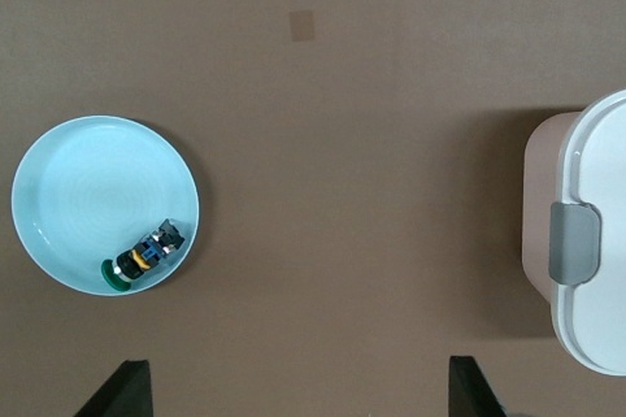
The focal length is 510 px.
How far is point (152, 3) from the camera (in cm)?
49.3
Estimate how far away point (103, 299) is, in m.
0.53
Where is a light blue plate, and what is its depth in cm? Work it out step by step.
Position in the image: (101, 178)
Edges: (12, 205), (198, 205)
Size in pixels = 198 - 12 = 186 px
Physical size ~ 18.4 cm
Distance = focal length * physical size / size in pixels = 510 * 18.4 / 186 = 50.5 cm
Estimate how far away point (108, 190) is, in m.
0.52
